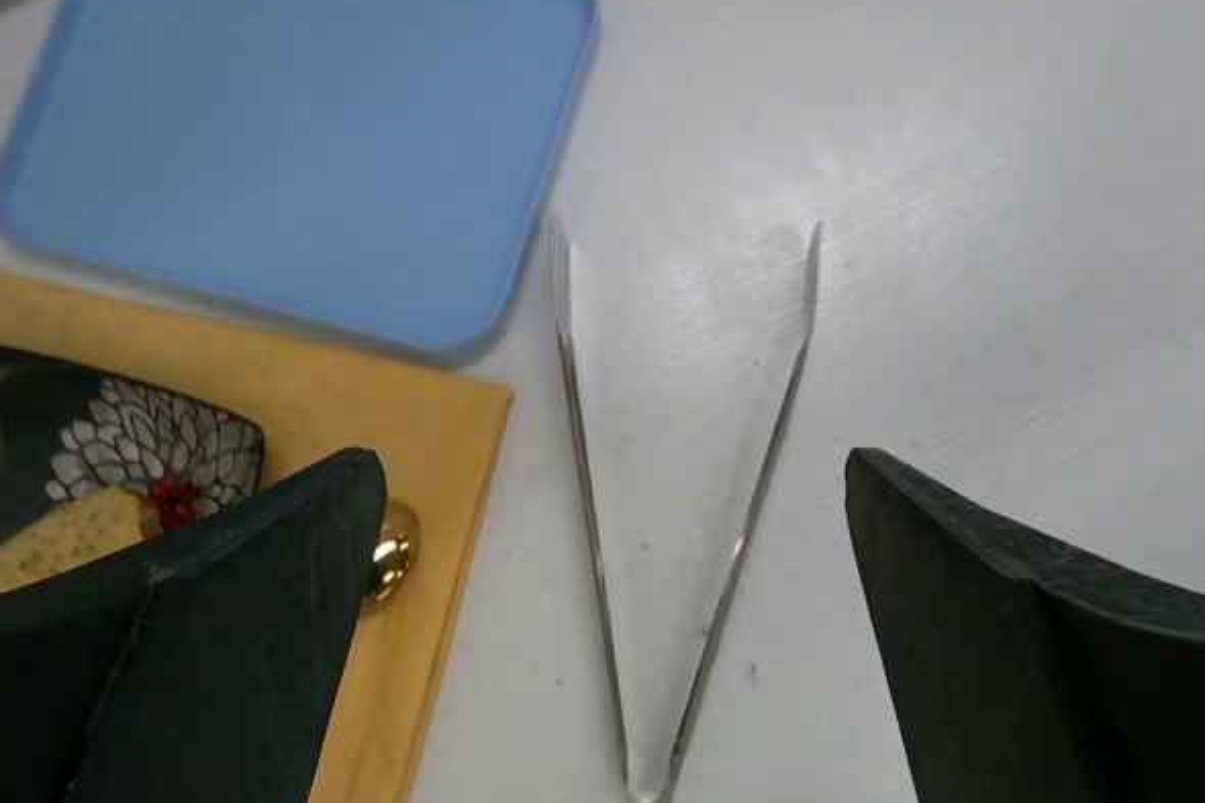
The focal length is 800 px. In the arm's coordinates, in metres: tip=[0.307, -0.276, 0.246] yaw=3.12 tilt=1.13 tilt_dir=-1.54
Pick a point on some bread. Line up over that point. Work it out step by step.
Bread: pixel (76, 534)
Spot straight below the gripper: (684, 527)
Offset right in the picture ≈ -0.281 m
Offset up in the picture ≈ -0.003 m
Picture right, in the arm's axes = (cos(yaw), sin(yaw)) = (cos(3.12), sin(3.12)) = (-1.000, 0.022)
Picture up, in the arm's axes = (-sin(yaw), cos(yaw)) = (-0.022, -1.000)
Move = offset right × picture right + offset up × picture up = -0.281 × (-1.000, 0.022) + (-0.003) × (-0.022, -1.000) = (0.281, -0.003) m
Target = tip + move = (0.307, -0.276) + (0.281, -0.003) = (0.588, -0.279) m
Length of the move = √(0.281² + (-0.003)²) = 0.281 m
Already lined up (within 0.02 m)? 0.281 ≥ 0.02, so no
